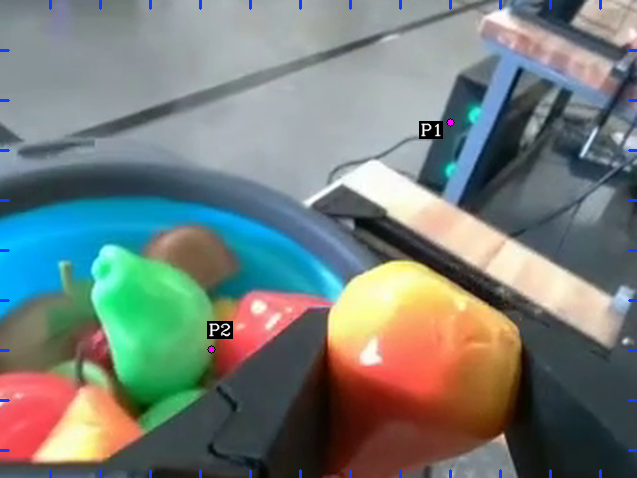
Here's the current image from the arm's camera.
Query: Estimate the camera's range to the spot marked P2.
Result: ~22.1 cm
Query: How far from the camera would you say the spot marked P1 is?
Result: ~213.3 cm
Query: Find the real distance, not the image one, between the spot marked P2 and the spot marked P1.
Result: ~202.8 cm
